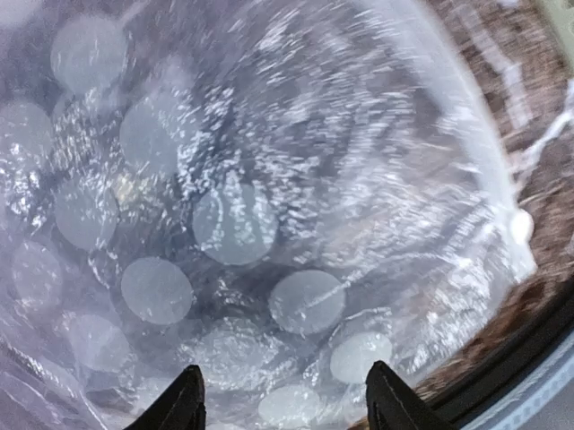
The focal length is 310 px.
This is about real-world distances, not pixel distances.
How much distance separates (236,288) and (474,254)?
0.106 metres

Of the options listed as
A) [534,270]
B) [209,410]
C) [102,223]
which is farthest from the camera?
[534,270]

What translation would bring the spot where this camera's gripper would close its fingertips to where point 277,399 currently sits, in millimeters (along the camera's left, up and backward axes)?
(3, -31, -34)

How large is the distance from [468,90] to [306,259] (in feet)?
0.321

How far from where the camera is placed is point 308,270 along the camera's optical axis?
114 millimetres

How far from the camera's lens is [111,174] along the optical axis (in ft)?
0.330

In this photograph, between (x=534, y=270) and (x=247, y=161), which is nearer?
(x=247, y=161)

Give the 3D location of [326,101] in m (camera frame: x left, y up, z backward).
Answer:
(-0.017, 0.040, -0.102)

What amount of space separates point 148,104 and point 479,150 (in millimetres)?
132

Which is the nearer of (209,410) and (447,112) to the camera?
(209,410)

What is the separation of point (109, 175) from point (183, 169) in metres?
0.029

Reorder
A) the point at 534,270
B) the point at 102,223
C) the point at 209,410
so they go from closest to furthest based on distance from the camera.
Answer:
the point at 209,410
the point at 102,223
the point at 534,270

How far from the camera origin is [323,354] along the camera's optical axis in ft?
0.402

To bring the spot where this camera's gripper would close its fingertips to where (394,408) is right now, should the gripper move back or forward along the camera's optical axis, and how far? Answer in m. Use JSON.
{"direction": "back", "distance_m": 0.028}

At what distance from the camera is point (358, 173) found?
0.108 meters

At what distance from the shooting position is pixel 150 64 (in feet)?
0.308

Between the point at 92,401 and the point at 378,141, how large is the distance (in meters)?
0.183

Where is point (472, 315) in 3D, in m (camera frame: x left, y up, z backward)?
(-0.096, -0.049, -0.127)

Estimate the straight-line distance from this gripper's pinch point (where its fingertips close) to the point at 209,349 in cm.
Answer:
4.0

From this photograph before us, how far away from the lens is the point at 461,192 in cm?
11.3

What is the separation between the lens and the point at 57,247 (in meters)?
0.104

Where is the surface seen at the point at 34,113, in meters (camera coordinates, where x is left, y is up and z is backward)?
(0.099, 0.041, -0.092)

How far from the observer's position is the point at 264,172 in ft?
0.346

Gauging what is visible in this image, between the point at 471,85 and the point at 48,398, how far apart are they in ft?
0.870

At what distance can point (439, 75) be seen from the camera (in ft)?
0.337

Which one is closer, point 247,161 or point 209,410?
point 209,410

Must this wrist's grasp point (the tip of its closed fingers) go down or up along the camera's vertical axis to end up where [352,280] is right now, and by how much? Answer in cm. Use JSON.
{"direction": "up", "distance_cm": 2.9}
